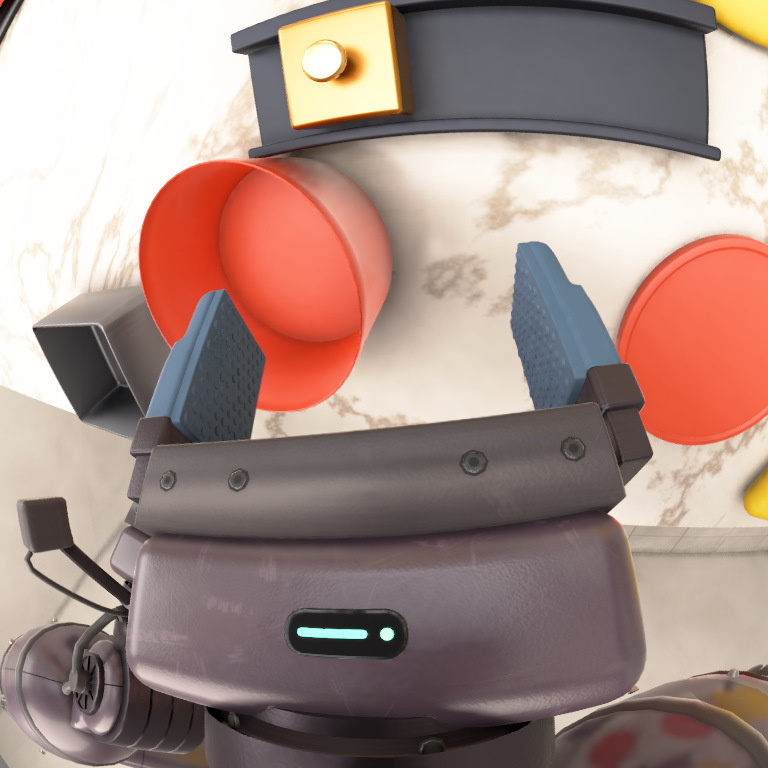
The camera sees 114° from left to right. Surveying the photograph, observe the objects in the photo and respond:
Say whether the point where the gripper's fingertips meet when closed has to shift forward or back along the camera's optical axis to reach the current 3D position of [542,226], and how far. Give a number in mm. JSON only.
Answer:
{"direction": "forward", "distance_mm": 54}

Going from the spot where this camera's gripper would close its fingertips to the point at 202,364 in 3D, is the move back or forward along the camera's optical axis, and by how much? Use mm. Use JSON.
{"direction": "back", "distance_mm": 27}

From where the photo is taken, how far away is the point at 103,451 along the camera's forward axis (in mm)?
1872

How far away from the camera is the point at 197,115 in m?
0.193

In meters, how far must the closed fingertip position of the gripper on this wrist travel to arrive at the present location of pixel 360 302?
0.035

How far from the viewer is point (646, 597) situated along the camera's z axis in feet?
4.359

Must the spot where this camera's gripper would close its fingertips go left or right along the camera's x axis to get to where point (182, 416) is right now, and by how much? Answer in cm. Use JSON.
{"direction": "left", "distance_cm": 4.9}

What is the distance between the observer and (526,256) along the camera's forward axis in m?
0.103

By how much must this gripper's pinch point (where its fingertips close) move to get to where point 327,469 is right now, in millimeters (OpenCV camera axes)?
(-7, 42, -62)

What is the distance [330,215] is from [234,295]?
150 millimetres

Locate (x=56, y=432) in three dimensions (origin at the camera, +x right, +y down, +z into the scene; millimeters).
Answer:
(-1770, 262, 1553)

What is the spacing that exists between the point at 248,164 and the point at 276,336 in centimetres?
15.1

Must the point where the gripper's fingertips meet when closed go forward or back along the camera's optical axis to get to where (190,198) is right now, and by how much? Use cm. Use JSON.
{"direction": "forward", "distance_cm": 5.9}

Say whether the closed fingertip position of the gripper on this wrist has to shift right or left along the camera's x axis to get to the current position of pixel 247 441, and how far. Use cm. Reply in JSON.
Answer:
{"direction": "left", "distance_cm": 2.4}

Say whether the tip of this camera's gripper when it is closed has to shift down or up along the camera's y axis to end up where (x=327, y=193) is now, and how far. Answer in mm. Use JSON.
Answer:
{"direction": "up", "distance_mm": 59}

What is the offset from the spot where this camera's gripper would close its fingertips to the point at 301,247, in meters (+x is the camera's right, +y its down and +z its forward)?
(-0.049, -0.060, 0.103)

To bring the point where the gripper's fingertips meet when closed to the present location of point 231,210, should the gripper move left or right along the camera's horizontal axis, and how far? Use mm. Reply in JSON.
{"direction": "left", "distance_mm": 100}

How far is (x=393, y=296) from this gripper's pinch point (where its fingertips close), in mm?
111

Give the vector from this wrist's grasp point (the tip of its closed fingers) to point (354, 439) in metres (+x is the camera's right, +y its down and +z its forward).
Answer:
(-0.002, 0.037, -0.059)

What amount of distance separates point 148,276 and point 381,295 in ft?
0.470
